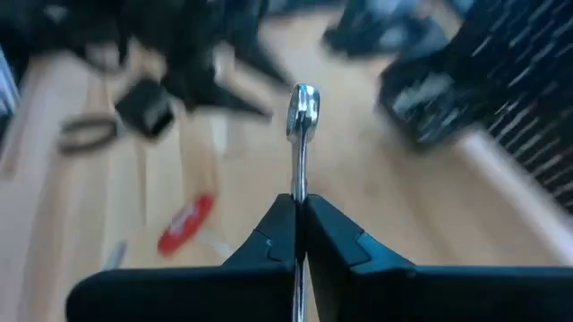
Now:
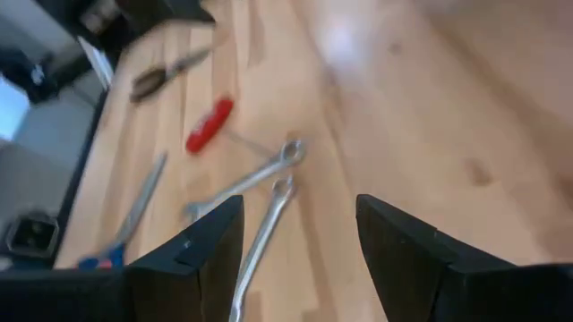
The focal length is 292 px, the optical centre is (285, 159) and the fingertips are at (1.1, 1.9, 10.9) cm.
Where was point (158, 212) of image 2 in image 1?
out of view
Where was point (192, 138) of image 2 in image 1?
[166, 237]
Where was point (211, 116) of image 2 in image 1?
[193, 216]
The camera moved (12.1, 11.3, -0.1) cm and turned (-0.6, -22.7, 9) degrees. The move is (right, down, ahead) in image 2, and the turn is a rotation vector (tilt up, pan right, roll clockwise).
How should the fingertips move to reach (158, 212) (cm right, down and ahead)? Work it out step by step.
In image 1: out of view, so can't triangulate
Depth by eye ≈ 30.9 cm
Right of the camera = (x - centre x) · depth / focal length = (158 - 285) · 30.9 / 292 = -13.4 cm
Down from the camera = (y - centre y) · depth / focal length = (212 - 159) · 30.9 / 292 = 5.6 cm
From the fingertips = (right, down, depth) - fingertips = (-13.4, 5.6, 30.9) - (1.1, 1.9, 10.9) = (-14.5, 3.7, 20.0) cm
Between the fingers? no
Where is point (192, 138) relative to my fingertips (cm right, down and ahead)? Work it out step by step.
In image 1: (166, 237)
Lens distortion: small
With the camera's turn undone = (166, 237) rotated by (0.6, 22.7, -9) degrees = (300, 236)
Parallax in x = 300 - 192 = 108 px
Pixels from centre = 300 - 285 = 15 px
Depth = (focal length · move right - pixels from centre · move ahead) / parallax = (292 · 12.1 - 15 · (-0.1)) / 108 = (3533.2 - (-1.5)) / 108 = 3534.7 / 108 = 32.7 cm
Right of the camera ≈ -10.6 cm
Down from the camera ≈ -2.4 cm
From the fingertips = (right, down, depth) - fingertips = (-10.6, -2.4, 32.7) - (1.1, 1.9, 10.9) = (-11.7, -4.3, 21.8) cm
Between the fingers? no
